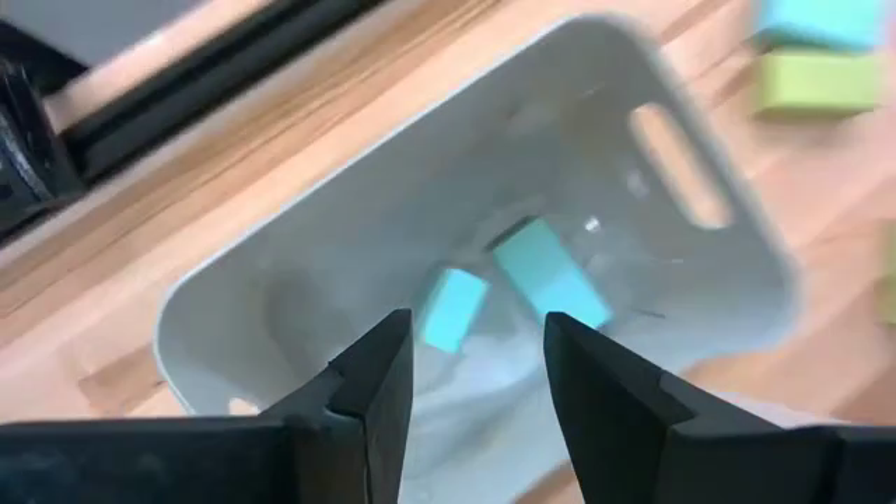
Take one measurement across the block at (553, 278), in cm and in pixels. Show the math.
True size: about 2.9 cm
Endpoints: (527, 300), (574, 263)
Size in pixels = sqrt((574 - 527)^2 + (300 - 263)^2) = 60 px
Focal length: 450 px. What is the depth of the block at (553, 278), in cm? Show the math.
Distance = focal length * true size / size in pixels = 450 * 2.9 / 60 = 21.8 cm
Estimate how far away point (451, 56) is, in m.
0.23
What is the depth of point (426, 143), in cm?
17.8
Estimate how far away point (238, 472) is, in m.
0.04
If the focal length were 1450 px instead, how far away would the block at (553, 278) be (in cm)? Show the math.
Distance = focal length * true size / size in pixels = 1450 * 2.9 / 60 = 70.1 cm
